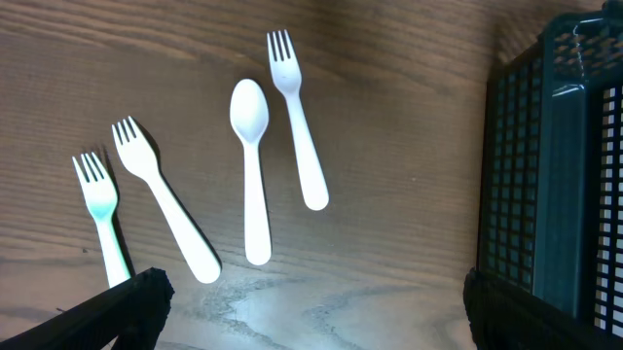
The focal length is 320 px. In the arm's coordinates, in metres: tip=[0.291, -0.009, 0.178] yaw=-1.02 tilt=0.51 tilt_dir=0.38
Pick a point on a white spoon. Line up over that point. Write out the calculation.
White spoon: pixel (247, 107)
Where the gripper would land: (292, 223)
Error right in the image ≈ -0.041 m
Error up in the image ≈ 0.101 m
Image right, in the arm's axes = (cos(yaw), sin(yaw)) = (cos(-1.02), sin(-1.02)) = (0.523, -0.852)
Image up, in the arm's axes = (-sin(yaw), cos(yaw)) = (0.852, 0.523)
Move = error right · image right + error up · image up = -0.041 · (0.523, -0.852) + 0.101 · (0.852, 0.523) = (0.065, 0.088) m
Target = tip + move = (0.291, -0.009) + (0.065, 0.088) = (0.356, 0.079) m
Length of the move = √(0.065² + 0.088²) = 0.109 m
Lined up before moving (within 0.02 m)? 0.109 ≥ 0.02, so no
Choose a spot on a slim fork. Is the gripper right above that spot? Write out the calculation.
Slim fork: pixel (282, 57)
Where the gripper would land: (292, 223)
Error right in the image ≈ -0.011 m
Error up in the image ≈ 0.148 m
Image right, in the arm's axes = (cos(yaw), sin(yaw)) = (cos(-1.02), sin(-1.02)) = (0.523, -0.852)
Image up, in the arm's axes = (-sin(yaw), cos(yaw)) = (0.852, 0.523)
Move = error right · image right + error up · image up = -0.011 · (0.523, -0.852) + 0.148 · (0.852, 0.523) = (0.120, 0.087) m
Target = tip + move = (0.291, -0.009) + (0.120, 0.087) = (0.411, 0.078) m
Length of the move = √(0.120² + 0.087²) = 0.148 m
Lined up (within 0.02 m)? 0.148 ≥ 0.02, so no
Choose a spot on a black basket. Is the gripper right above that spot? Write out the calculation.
Black basket: pixel (568, 130)
Where the gripper would land: (292, 223)
Error right in the image ≈ 0.263 m
Error up in the image ≈ 0.090 m
Image right, in the arm's axes = (cos(yaw), sin(yaw)) = (cos(-1.02), sin(-1.02)) = (0.523, -0.852)
Image up, in the arm's axes = (-sin(yaw), cos(yaw)) = (0.852, 0.523)
Move = error right · image right + error up · image up = 0.263 · (0.523, -0.852) + 0.090 · (0.852, 0.523) = (0.214, -0.177) m
Target = tip + move = (0.291, -0.009) + (0.214, -0.177) = (0.505, -0.186) m
Length of the move = √(0.214² + (-0.177)²) = 0.278 m
Lined up (within 0.02 m)? 0.278 ≥ 0.02, so no
